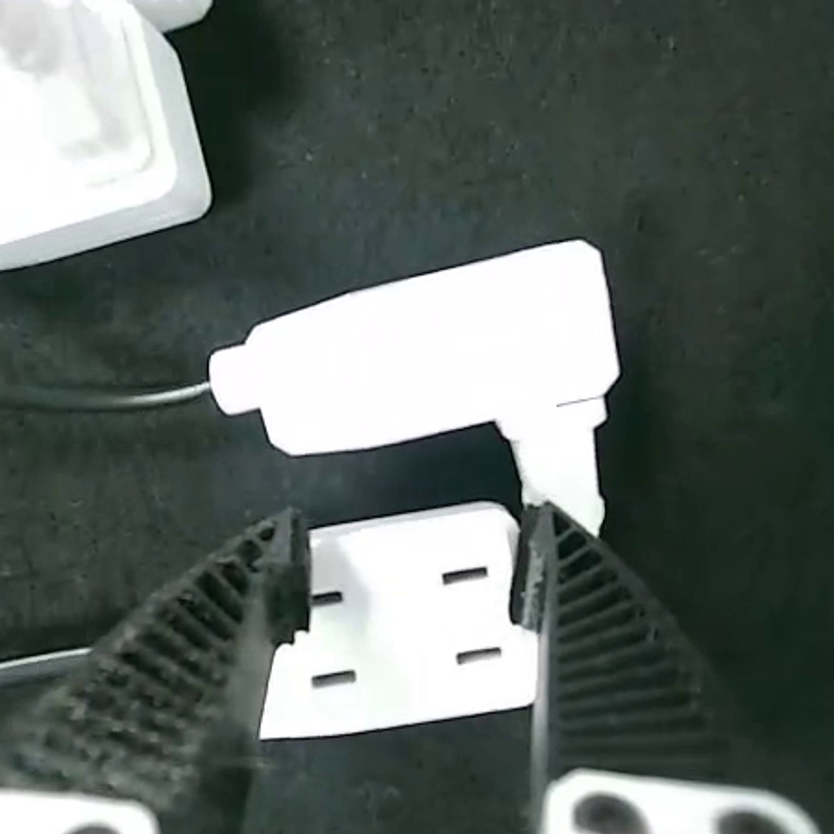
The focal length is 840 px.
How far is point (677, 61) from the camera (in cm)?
13.0
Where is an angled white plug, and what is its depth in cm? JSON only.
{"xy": [435, 370], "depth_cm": 11.2}
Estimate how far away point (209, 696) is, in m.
0.094
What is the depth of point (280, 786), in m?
0.145
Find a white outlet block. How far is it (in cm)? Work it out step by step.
Location: (398, 638)
Edges: (373, 520), (404, 725)
Apparent span = sqrt((404 - 373)**2 + (725 - 520)**2) = 207 px
True span ~ 3.4 cm
Distance from the camera = focal length * true span / apparent span = 840 * 3.4 / 207 = 13.8 cm
